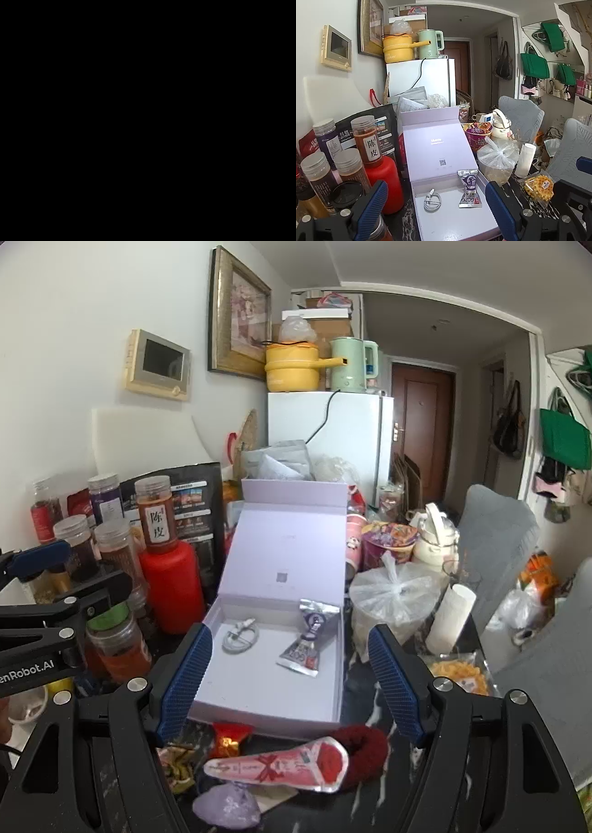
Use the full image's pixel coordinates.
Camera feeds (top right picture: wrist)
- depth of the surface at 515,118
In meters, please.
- About 0.881 m from the camera.
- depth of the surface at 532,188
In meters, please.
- About 0.378 m from the camera.
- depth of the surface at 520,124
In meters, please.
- About 0.818 m from the camera.
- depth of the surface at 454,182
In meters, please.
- About 0.451 m from the camera.
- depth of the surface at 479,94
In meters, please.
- About 3.723 m from the camera.
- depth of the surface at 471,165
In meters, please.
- About 0.469 m from the camera.
